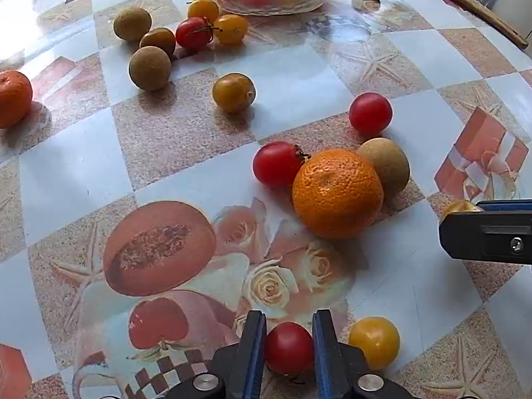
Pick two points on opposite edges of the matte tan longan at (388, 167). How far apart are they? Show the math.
True span ≈ 2.7 cm
Edges: (373, 139), (402, 190)
Span in pixels = √((402 − 373)² + (190 − 139)²) = 59 px
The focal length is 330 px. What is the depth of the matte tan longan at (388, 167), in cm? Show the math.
Distance = focal length × true span ÷ span in pixels = 330 × 2.7 ÷ 59 = 15.1 cm
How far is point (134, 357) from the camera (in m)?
0.118
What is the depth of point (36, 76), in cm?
16.0
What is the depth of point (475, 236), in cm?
10.9
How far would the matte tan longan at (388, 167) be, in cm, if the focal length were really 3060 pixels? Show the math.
Distance = focal length × true span ÷ span in pixels = 3060 × 2.7 ÷ 59 = 140.0 cm
